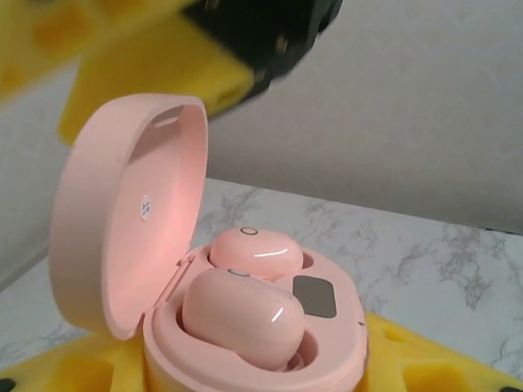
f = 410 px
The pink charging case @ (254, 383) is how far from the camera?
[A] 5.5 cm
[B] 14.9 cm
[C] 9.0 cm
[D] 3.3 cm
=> A
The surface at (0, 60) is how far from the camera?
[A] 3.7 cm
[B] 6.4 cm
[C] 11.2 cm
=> B
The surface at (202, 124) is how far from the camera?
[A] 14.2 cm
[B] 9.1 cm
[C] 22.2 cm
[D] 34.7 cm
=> B
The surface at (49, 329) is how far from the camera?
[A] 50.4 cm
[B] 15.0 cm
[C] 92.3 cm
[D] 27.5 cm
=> A
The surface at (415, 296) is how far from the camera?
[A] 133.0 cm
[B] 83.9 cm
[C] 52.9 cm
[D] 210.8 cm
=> C
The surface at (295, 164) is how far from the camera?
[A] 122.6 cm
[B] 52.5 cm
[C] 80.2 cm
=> C
